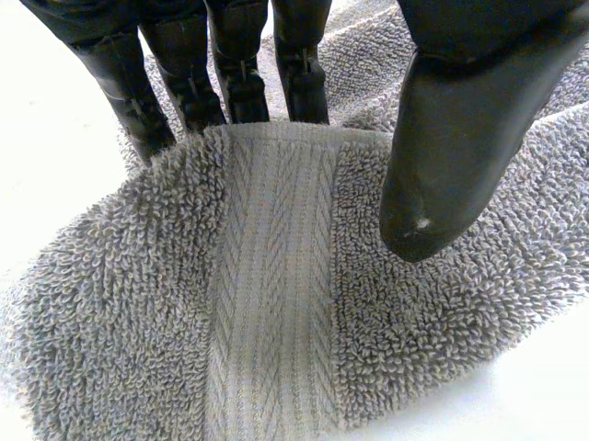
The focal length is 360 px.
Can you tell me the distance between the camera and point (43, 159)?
0.519m

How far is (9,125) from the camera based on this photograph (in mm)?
481

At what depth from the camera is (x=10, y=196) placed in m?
0.491

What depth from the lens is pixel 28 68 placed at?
1.532ft

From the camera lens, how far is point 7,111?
47.5 cm

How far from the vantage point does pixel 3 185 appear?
0.504 metres

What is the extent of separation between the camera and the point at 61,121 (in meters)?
0.512
